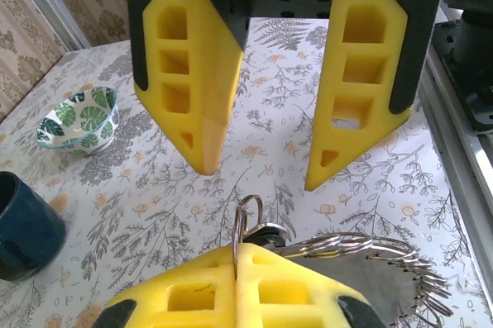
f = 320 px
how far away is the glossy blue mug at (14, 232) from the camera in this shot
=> about 30.3 centimeters
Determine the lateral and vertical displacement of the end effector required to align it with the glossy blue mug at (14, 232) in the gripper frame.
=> left 20.8 centimeters; down 13.6 centimeters
